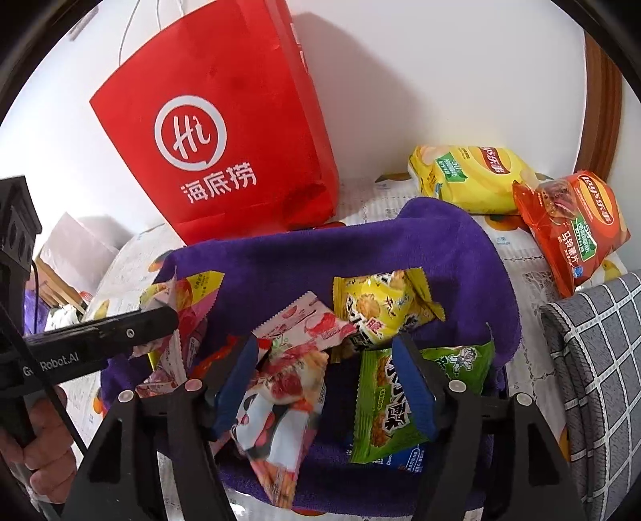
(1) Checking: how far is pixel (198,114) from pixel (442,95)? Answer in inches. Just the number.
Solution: 11.3
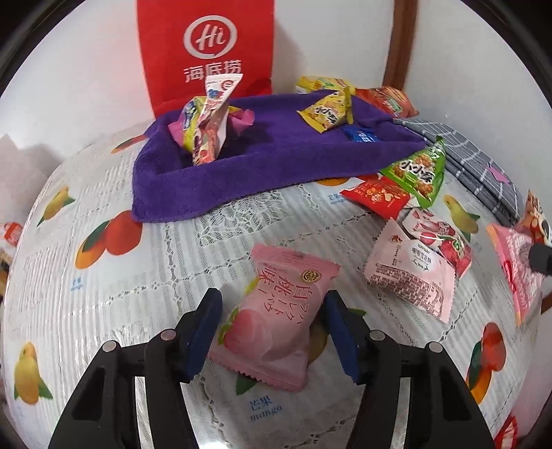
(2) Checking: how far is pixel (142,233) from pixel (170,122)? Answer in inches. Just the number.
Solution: 7.6
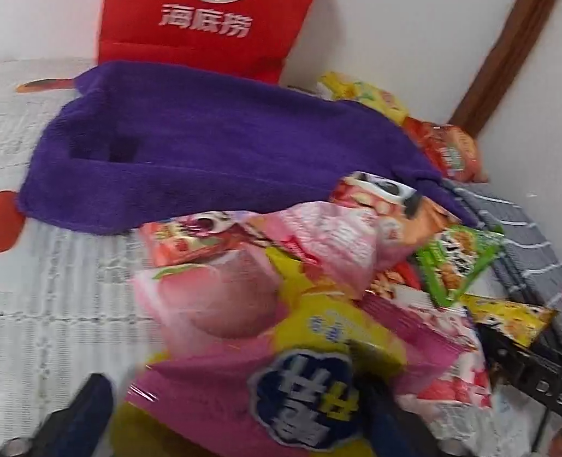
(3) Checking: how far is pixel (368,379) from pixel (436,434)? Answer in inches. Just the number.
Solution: 3.9
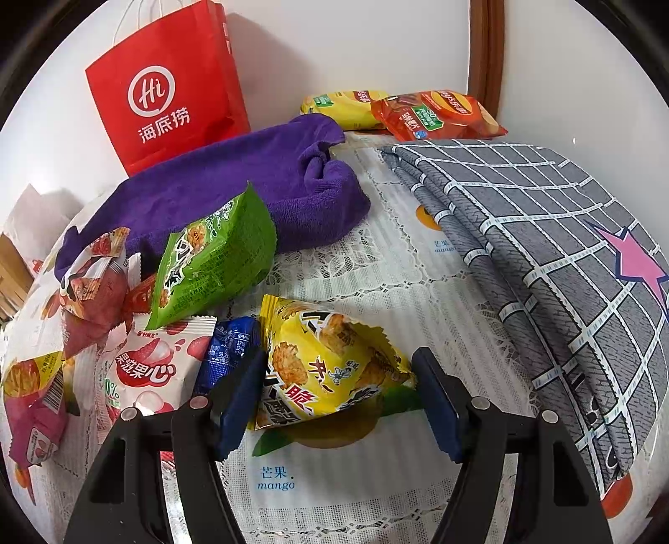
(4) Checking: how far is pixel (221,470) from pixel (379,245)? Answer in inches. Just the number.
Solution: 6.4
